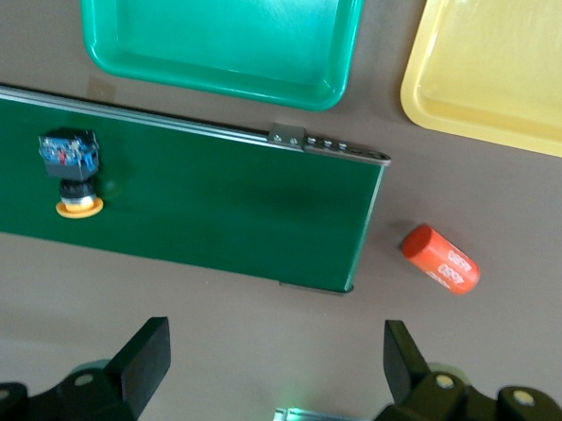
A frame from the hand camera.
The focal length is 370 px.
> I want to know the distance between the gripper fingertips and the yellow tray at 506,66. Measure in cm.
33.8 centimeters from the fingertips.
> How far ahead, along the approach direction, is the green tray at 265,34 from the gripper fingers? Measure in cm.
The green tray at 265,34 is 21.4 centimeters ahead.
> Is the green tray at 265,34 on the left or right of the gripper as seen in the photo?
Left, I think.
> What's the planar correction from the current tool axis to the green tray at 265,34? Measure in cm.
To center the green tray at 265,34 on the tool axis, the gripper moves 2.5 centimeters to the left and 19.3 centimeters up.
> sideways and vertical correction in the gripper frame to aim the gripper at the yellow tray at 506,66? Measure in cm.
It's 21.0 centimeters to the right and 16.3 centimeters up.
